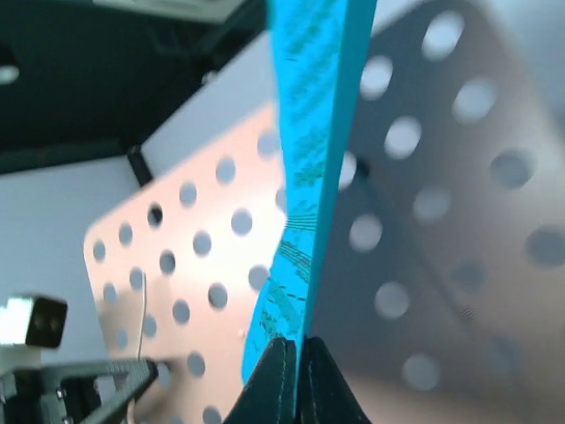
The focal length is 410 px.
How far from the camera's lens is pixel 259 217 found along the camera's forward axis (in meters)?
0.29

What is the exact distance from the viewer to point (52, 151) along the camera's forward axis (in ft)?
11.41

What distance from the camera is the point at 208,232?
31.5cm

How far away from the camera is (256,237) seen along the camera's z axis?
0.953 ft

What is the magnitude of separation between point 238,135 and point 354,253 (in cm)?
12.2

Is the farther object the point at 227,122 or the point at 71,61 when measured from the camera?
the point at 71,61

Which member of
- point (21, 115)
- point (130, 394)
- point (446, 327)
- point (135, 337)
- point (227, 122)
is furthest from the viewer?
point (21, 115)

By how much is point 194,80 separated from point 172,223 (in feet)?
9.60

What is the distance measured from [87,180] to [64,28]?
1.84 metres

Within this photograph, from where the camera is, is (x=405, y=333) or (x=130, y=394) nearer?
(x=405, y=333)

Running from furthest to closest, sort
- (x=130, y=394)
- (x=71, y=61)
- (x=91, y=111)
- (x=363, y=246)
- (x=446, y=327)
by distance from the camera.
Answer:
(x=91, y=111) > (x=71, y=61) > (x=130, y=394) > (x=363, y=246) > (x=446, y=327)

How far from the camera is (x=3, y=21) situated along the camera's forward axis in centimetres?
205.4

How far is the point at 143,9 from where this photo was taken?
2.32 metres

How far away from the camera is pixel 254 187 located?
0.29 meters

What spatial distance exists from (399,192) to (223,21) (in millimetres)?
2793

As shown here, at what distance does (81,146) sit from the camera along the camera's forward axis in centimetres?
363.9

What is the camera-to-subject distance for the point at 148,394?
34.6 centimetres

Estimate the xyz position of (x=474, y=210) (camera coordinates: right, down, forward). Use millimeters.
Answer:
(101, -1, 211)

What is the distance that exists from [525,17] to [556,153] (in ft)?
1.12

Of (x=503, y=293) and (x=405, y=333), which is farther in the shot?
(x=405, y=333)

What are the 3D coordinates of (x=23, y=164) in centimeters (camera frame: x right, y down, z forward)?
(-211.3, -38.9, 330.7)

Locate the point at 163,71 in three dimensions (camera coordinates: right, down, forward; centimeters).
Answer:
(-87.2, -103.1, 297.2)

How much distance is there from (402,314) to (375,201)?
0.07 metres
